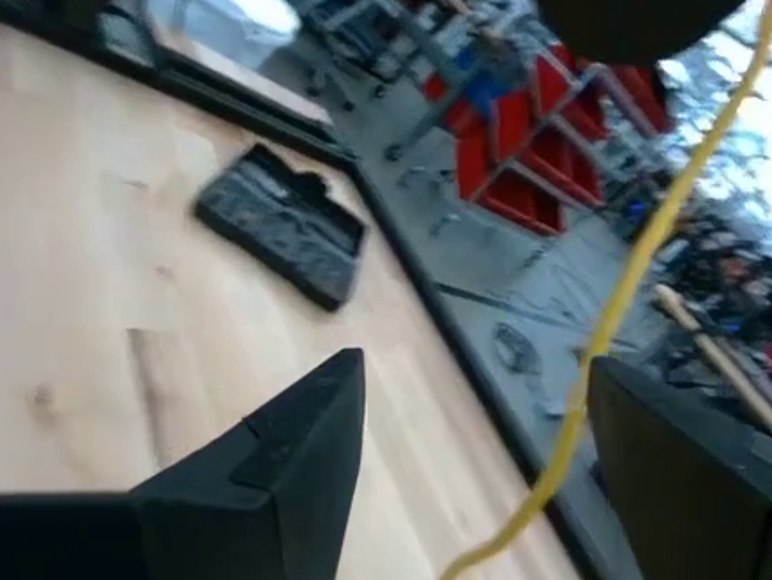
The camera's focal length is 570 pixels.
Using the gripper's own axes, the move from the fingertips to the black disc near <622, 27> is 0.04 m right, 0.07 m up and 0.08 m forward.
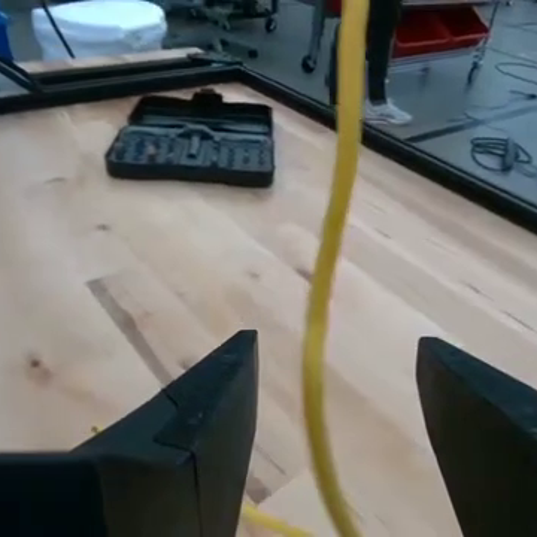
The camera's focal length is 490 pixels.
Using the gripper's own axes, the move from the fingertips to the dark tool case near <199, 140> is 0.11 m left, 0.01 m up and 0.41 m forward.
